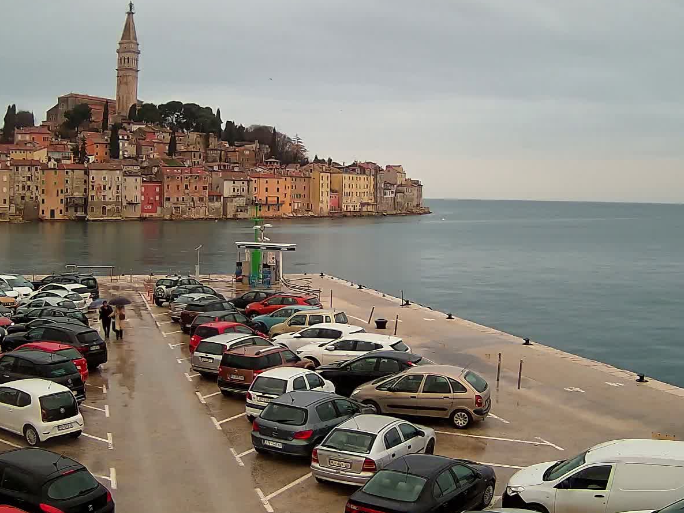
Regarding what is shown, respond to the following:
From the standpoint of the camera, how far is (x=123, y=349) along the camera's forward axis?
71.6 ft

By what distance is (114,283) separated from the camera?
1576 inches

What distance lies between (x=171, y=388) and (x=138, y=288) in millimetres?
21243

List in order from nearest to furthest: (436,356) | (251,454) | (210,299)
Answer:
(251,454)
(436,356)
(210,299)

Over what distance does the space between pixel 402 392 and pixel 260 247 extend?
21094mm

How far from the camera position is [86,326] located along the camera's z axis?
19.9 m

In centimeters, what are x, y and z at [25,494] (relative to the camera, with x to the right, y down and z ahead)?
(-361, 271, 910)

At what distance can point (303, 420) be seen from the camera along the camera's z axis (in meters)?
12.4

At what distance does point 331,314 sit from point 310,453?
35.7 feet

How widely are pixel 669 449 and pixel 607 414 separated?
6312 mm

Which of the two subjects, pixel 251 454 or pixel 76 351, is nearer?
pixel 251 454

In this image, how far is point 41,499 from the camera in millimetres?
8986

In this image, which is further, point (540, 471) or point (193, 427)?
point (193, 427)

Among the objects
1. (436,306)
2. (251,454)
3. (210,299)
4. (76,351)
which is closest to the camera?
(251,454)

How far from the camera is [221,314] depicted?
76.4 feet

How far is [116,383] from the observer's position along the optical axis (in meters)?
17.7

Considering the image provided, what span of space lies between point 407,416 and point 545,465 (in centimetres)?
430

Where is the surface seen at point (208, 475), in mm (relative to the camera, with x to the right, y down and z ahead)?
(-1975, 3226, 11855)

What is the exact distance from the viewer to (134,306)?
3096 centimetres

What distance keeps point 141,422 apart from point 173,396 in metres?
2.03

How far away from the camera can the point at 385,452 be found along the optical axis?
11.1 metres

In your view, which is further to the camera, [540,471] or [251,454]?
[251,454]

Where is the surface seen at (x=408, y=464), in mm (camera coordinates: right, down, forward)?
(795, 2505, 9732)
